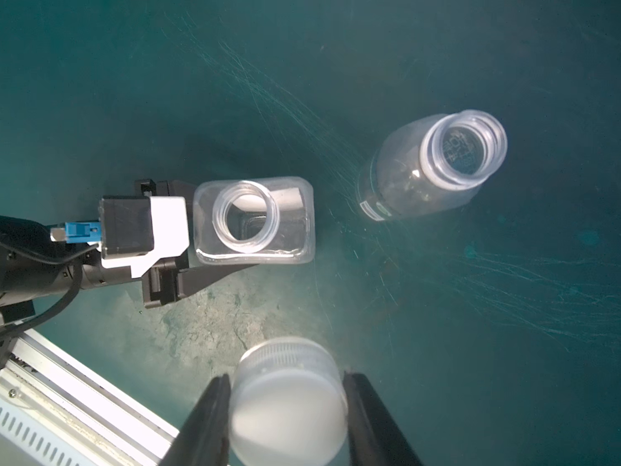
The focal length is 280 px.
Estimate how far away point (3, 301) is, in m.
0.18
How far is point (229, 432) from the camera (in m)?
0.09
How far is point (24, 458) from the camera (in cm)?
34.8
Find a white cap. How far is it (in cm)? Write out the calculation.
Pixel: (289, 398)
Edges: (230, 408), (346, 408)
Apparent size = 346 - 230 = 116 px
Real size: about 3.5 cm
Distance from the camera = focal length * real size / apparent size = 280 * 3.5 / 116 = 8.4 cm
